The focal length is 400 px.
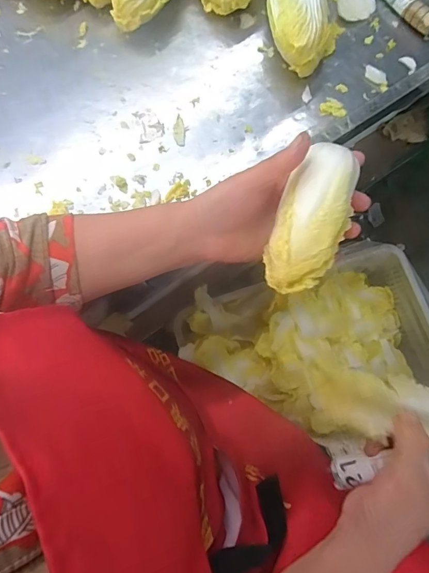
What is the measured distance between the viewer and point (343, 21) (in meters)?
0.56

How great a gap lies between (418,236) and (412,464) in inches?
48.23

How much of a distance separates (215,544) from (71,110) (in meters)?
0.55

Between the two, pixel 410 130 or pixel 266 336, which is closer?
pixel 266 336

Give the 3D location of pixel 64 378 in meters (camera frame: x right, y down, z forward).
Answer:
(-0.088, 0.054, 0.237)

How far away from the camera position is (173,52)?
1.870ft

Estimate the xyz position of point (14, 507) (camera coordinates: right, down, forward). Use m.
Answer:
(-0.090, 0.099, 0.183)

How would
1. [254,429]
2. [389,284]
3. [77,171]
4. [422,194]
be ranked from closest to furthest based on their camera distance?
1. [77,171]
2. [254,429]
3. [389,284]
4. [422,194]

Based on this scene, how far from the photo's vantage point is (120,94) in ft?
1.81

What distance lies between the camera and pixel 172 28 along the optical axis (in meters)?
0.57

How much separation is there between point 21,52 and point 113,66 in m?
0.14

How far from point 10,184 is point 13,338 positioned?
0.37 m

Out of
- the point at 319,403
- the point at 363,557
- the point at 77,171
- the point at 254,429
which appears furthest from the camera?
the point at 319,403

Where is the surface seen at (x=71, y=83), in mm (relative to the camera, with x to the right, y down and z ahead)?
(-202, -287, 556)

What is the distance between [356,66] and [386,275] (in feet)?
2.07

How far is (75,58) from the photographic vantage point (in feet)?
1.87

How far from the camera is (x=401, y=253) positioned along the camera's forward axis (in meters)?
1.01

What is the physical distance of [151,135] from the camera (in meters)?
0.54

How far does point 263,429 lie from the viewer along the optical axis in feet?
1.94

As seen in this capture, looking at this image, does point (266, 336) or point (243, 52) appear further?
point (266, 336)

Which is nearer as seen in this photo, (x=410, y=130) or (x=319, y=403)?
(x=319, y=403)

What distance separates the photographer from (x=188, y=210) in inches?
12.85

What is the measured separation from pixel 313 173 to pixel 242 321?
694 millimetres
